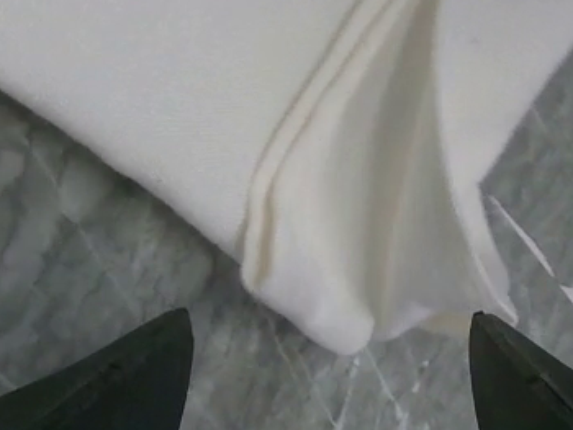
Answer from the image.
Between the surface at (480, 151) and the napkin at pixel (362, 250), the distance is 0.055 m.
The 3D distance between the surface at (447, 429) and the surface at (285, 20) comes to 0.193 m.
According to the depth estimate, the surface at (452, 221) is 0.203 m from the camera.
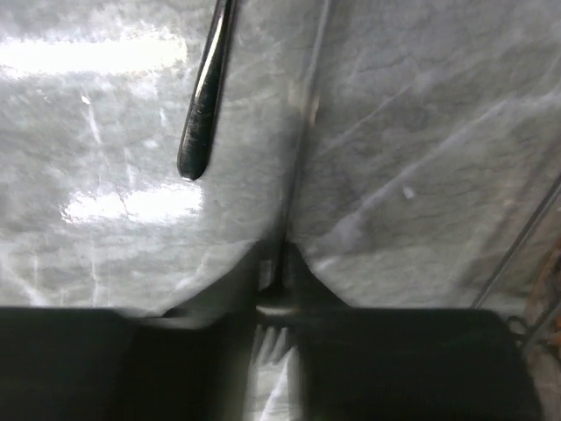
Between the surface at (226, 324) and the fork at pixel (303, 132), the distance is 0.085 m.
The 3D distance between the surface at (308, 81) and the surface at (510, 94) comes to 0.079 m.
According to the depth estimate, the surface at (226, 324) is 0.065 m from the camera.
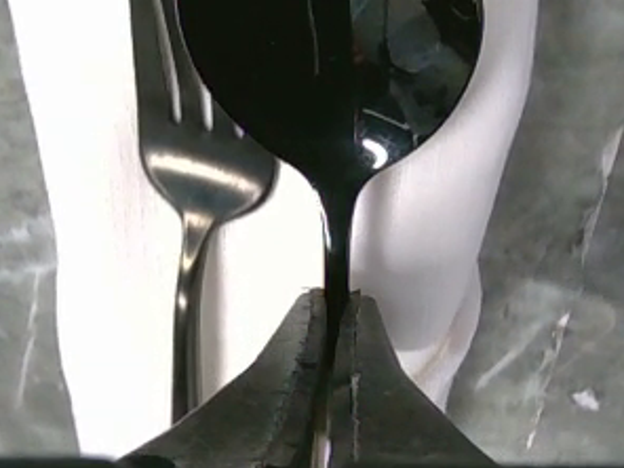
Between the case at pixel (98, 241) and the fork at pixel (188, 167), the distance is 0.031 m.
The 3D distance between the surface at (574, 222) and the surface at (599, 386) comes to 0.039 m.
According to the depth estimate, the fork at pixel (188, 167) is 0.156 m from the camera.
